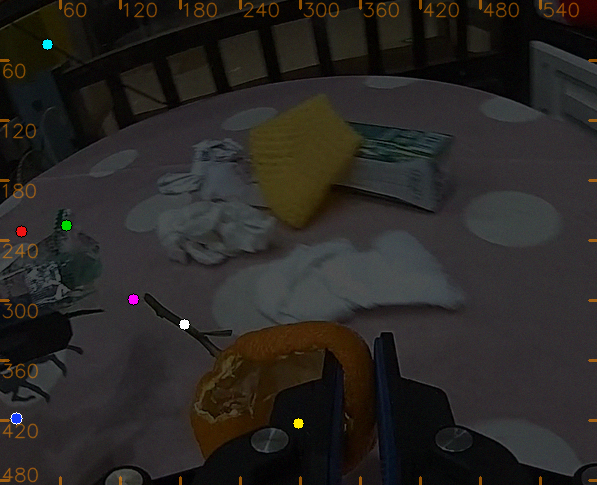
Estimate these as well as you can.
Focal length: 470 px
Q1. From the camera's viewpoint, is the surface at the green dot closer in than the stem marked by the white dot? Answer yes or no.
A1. yes

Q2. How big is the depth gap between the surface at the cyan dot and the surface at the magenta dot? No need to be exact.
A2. 33 inches farther.

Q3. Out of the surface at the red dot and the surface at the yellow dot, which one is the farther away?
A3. Looks like the surface at the red dot.

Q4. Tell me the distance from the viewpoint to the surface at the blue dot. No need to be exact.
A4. Looks like 11 inches.

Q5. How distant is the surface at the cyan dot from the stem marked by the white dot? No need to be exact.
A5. Just about 50 inches.

